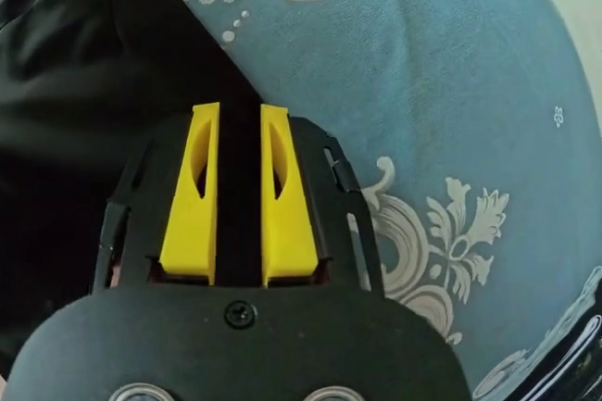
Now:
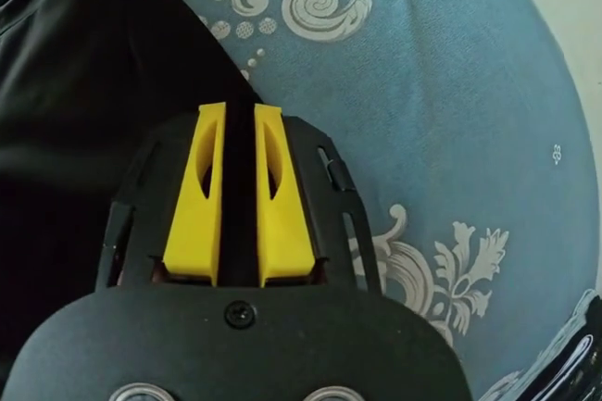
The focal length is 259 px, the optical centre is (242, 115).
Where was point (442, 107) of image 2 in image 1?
[428, 62]
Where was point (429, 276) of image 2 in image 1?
[423, 234]
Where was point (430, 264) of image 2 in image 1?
[423, 221]
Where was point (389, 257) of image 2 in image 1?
[378, 212]
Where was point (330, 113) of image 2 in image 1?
[312, 67]
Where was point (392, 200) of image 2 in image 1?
[378, 152]
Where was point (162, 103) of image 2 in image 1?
[155, 64]
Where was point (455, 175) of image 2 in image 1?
[445, 129]
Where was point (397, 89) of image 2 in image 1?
[381, 43]
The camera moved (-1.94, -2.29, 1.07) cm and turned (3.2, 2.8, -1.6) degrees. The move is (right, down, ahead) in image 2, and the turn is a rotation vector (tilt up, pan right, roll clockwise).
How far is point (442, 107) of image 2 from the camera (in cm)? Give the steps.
Same point in image 1: (428, 62)
Lens distortion: too large to triangulate
Estimated depth ≈ 17.6 cm
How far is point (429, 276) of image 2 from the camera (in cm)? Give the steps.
Same point in image 1: (423, 234)
Lens distortion: too large to triangulate
Estimated depth ≈ 15.1 cm
